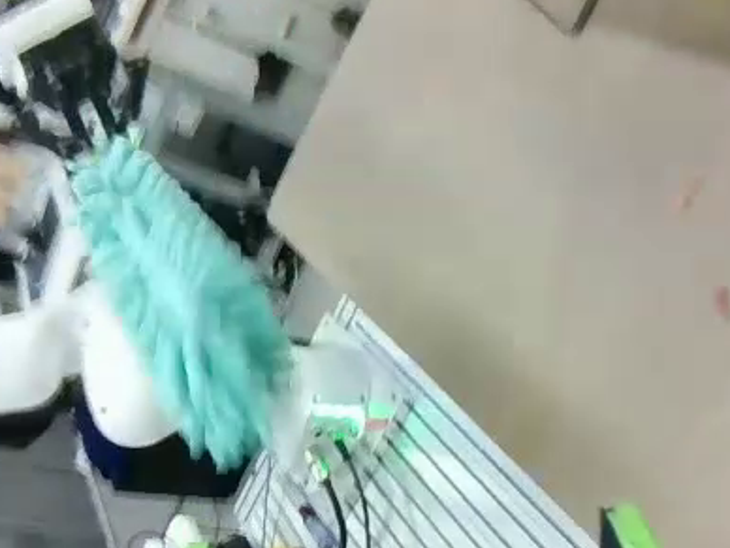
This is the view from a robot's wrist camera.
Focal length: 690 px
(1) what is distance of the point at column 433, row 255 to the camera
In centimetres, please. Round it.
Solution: ~69 centimetres
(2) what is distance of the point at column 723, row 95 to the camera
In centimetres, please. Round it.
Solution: ~45 centimetres
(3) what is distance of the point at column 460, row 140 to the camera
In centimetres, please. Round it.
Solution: ~68 centimetres
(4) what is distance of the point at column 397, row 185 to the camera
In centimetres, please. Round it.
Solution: ~76 centimetres
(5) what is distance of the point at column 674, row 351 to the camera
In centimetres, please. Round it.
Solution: ~45 centimetres
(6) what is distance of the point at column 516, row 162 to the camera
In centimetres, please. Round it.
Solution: ~61 centimetres
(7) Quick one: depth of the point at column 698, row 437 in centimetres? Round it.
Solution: ~42 centimetres
